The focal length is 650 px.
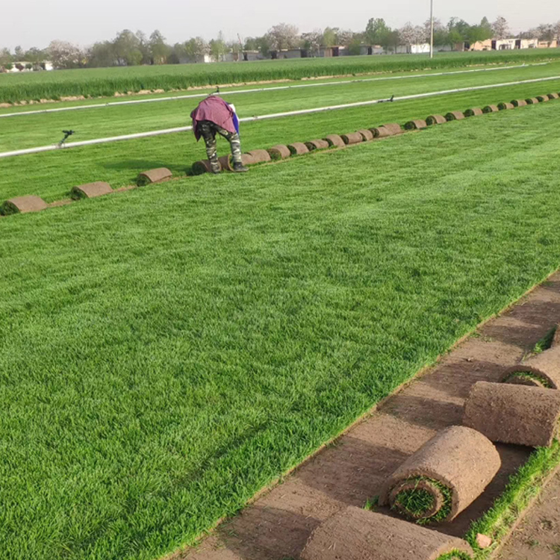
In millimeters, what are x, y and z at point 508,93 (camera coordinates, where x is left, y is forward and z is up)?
(-10365, 29359, 8437)

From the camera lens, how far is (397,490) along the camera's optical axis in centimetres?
330

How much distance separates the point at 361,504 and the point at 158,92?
4673cm

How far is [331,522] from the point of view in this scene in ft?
9.63

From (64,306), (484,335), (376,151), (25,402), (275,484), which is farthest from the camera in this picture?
(376,151)

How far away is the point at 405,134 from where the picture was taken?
57.8ft

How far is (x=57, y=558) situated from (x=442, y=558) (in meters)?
1.80

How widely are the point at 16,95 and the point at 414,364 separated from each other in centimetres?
4054

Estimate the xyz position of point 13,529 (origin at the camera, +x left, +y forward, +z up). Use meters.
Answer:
(1.37, 3.33, -1.28)

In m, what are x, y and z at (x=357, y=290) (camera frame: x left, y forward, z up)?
(-0.76, 6.39, -0.10)

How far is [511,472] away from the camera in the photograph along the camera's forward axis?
368 cm

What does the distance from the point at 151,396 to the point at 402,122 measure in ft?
57.7

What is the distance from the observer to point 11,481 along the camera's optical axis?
372 cm

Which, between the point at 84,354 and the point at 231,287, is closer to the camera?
the point at 84,354

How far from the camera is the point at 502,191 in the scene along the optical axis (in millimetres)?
10438

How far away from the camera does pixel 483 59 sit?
249ft

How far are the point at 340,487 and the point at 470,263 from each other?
4.06m

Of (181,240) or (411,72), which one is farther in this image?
(411,72)

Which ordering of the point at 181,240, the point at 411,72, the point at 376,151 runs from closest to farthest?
the point at 181,240
the point at 376,151
the point at 411,72

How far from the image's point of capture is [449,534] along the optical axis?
3215mm

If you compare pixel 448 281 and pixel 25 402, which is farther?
pixel 448 281

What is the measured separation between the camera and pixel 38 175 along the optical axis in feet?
46.5

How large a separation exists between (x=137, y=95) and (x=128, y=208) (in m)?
36.2
